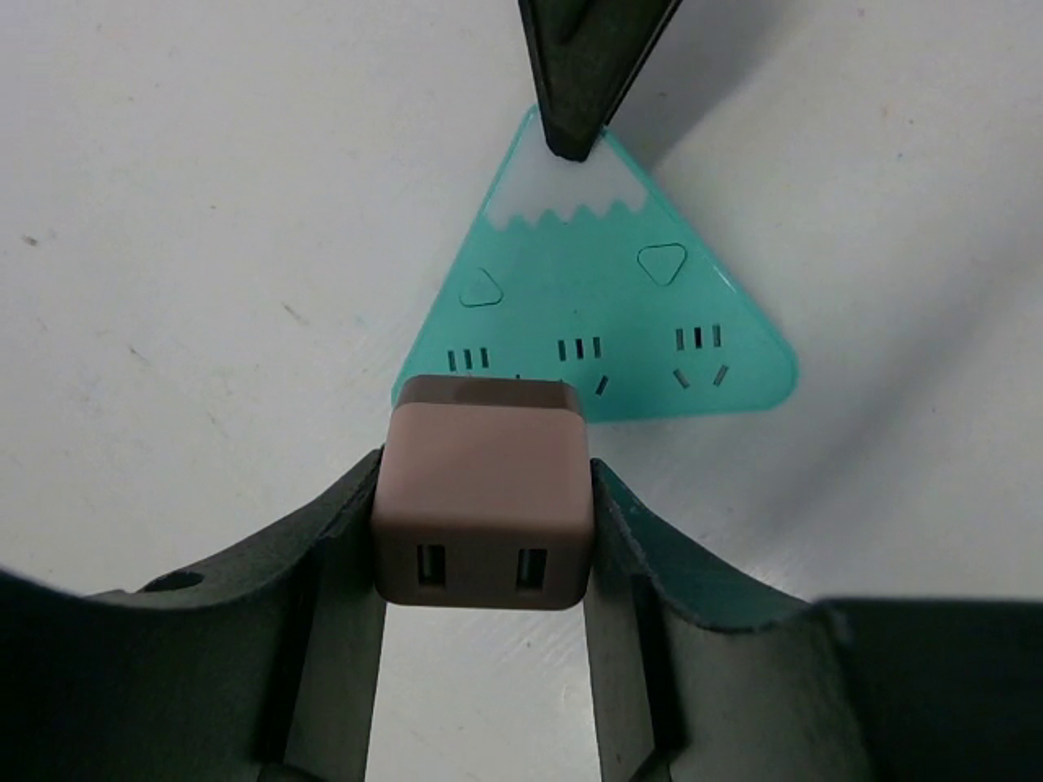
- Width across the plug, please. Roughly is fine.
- about 4 centimeters
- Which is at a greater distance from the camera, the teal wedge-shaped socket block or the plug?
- the teal wedge-shaped socket block
